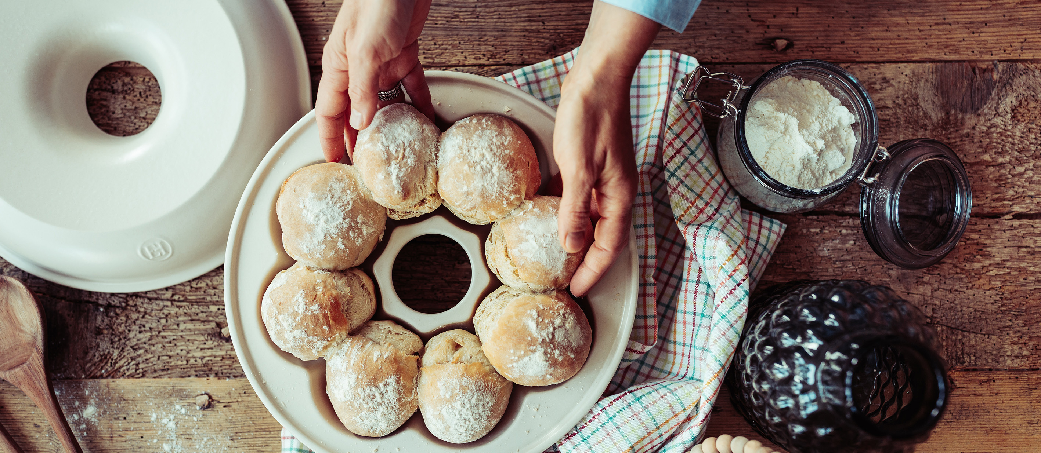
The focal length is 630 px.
The glass jar of flour near (836,155) is how far from the camera?
Answer: I'd say 43.4 cm.
How far are point (485,202) and the glass jar lid near (915,203) from each other?
Answer: About 32.7 cm apart.
How far away does the glass jar lid near (915,203) sit from the point where this was shot?
Answer: I'd say 47.2 cm.
The metal clasp on jar near (718,78) and the flour-dusted bread roll near (533,335): which one is nearer to the camera?
Answer: Going with the flour-dusted bread roll.
